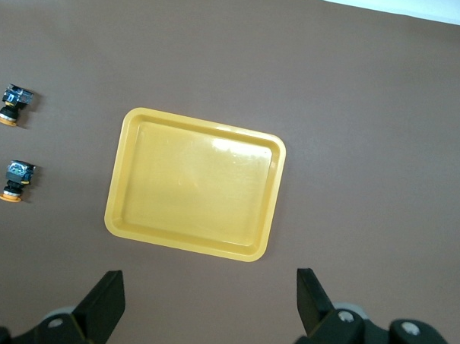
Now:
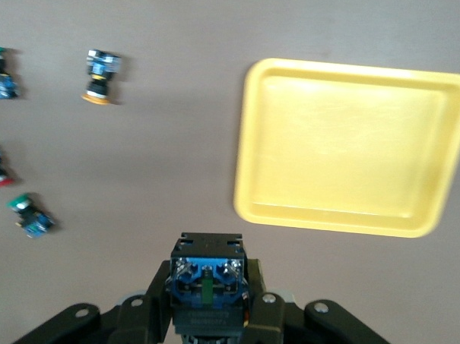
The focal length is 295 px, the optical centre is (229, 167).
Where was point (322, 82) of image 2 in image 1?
[182, 130]
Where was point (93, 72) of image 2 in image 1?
[6, 100]
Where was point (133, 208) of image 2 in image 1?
[19, 216]
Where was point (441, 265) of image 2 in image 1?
[278, 293]
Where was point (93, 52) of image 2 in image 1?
[11, 86]
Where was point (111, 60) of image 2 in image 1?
[23, 93]
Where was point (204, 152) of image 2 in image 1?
[87, 174]
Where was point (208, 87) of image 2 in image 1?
[98, 124]
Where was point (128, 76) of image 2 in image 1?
[38, 108]
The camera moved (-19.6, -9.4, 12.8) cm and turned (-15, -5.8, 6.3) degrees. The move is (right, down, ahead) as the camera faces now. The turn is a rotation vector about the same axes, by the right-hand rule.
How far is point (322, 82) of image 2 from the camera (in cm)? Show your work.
In image 1: (182, 130)
Lens distortion: small
With the camera's turn undone = (182, 130) rotated by (15, 5.8, -6.3) degrees = (202, 52)
Shift in x = 202 - 322 = -120 px
Pixels from centre = 202 - 229 = -27 px
Depth = (focal length · move right - pixels from centre · move ahead) / shift = (295 · (-19.6) - (-27) · 12.8) / (-120) = (-5782 - (-345.6)) / (-120) = -5436.4 / (-120) = 45.3 cm
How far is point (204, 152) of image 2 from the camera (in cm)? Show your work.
In image 1: (87, 174)
Lens distortion: small
With the camera's turn undone = (87, 174) rotated by (15, 5.8, -6.3) degrees = (117, 111)
Shift in x = 117 - 204 = -87 px
Pixels from centre = 117 - 229 = -112 px
Depth = (focal length · move right - pixels from centre · move ahead) / shift = (295 · (-19.6) - (-112) · 12.8) / (-87) = (-5782 - (-1433.6)) / (-87) = -4348.4 / (-87) = 50.0 cm
